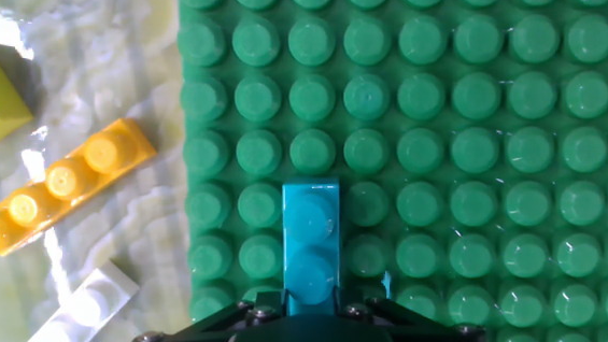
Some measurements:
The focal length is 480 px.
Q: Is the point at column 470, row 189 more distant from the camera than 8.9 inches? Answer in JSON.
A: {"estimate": true}
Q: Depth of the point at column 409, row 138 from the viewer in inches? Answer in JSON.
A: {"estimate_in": 11.1}
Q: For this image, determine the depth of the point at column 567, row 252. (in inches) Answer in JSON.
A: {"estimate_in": 11.2}
